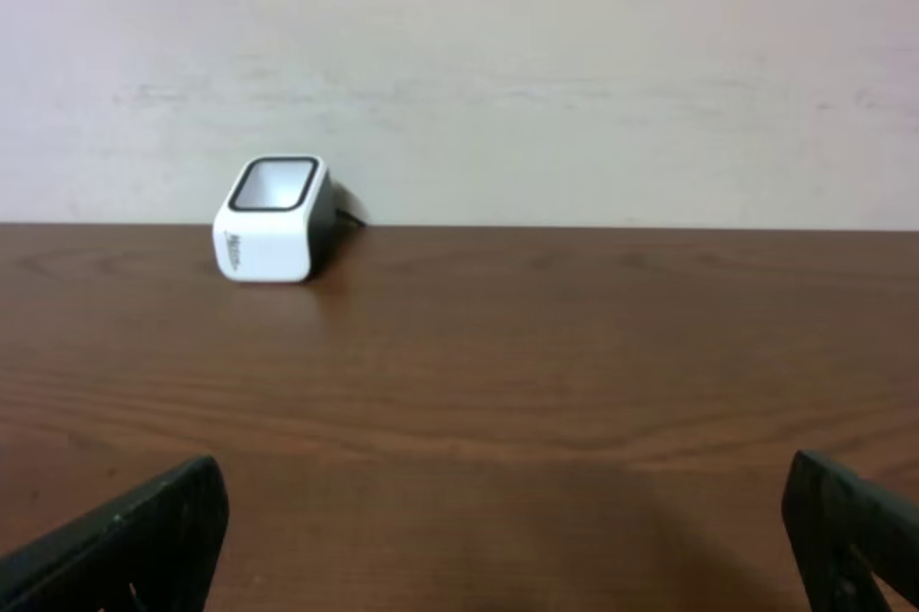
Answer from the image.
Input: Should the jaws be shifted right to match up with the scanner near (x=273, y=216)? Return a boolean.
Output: false
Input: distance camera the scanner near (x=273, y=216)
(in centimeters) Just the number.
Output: 47.2
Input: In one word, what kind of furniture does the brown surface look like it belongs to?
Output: Table
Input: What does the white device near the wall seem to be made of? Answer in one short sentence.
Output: It seems to be made of smooth, hard plastic.
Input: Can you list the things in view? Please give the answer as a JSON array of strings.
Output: ["white boxy device with a dark-rimmed square window on top", "dark cable", "brown wood-grain surface", "pale wall", "two black gripper fingers"]
